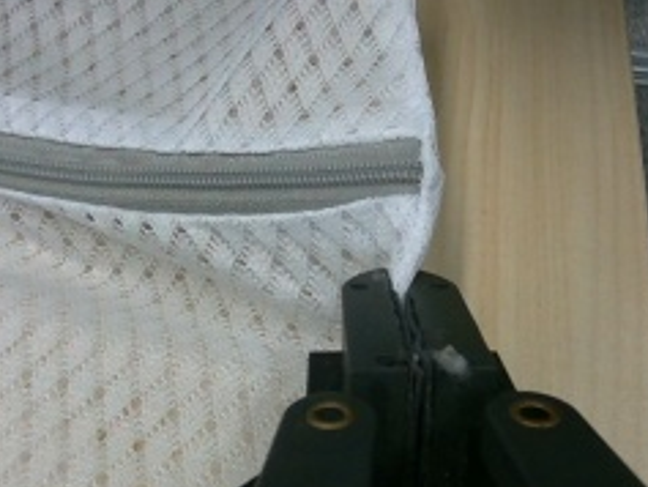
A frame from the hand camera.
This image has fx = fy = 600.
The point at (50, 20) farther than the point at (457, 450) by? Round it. About 10 cm
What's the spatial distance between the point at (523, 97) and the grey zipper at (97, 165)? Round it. About 11 cm
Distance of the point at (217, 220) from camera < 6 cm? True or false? False
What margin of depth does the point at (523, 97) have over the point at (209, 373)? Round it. About 5 cm
